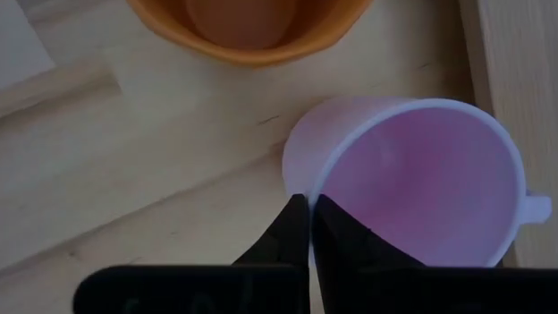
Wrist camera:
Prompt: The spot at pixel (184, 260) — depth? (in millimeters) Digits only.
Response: 200

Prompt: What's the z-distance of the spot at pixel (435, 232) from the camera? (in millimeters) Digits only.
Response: 141

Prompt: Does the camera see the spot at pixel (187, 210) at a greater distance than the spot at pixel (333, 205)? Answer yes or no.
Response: yes

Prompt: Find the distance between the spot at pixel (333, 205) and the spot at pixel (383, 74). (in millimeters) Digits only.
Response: 135

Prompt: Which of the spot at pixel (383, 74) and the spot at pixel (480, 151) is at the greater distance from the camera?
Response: spot at pixel (383, 74)

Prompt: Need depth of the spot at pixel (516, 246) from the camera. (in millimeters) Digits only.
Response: 192

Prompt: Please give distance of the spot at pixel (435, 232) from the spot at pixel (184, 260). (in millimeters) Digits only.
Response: 158

